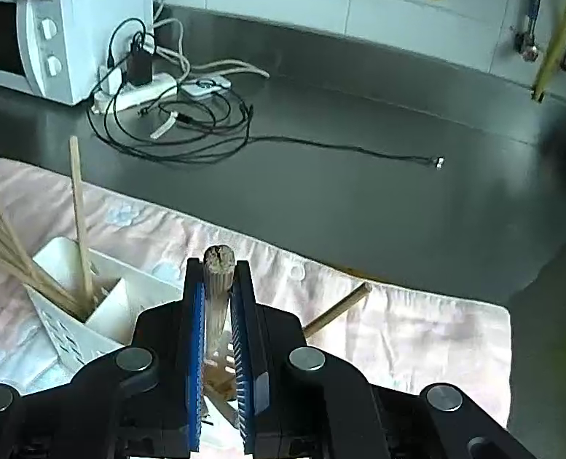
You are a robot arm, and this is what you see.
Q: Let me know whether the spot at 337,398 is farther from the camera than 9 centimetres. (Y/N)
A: N.
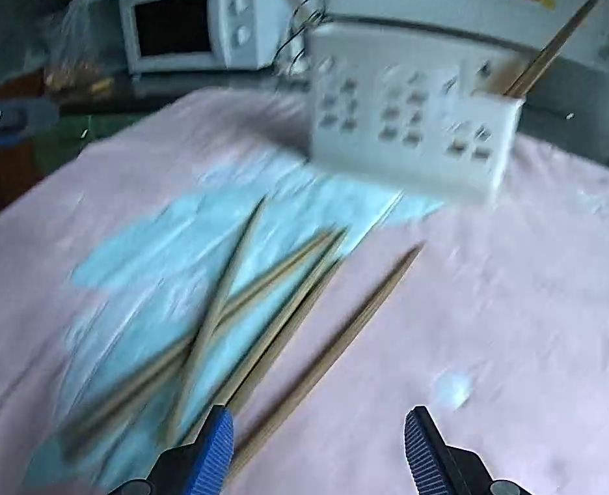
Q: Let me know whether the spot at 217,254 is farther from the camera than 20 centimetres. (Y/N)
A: Y.
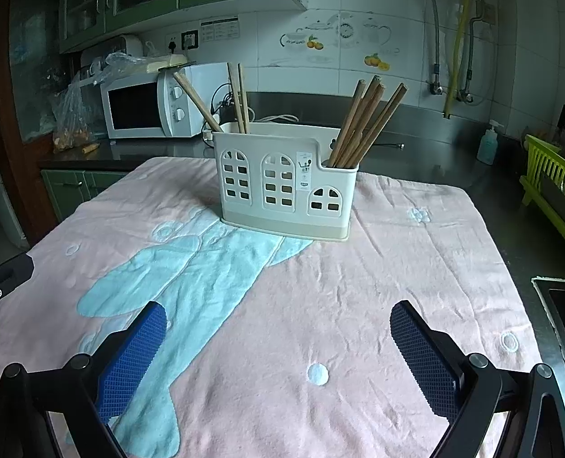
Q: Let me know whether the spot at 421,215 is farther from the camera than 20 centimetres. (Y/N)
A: Y.
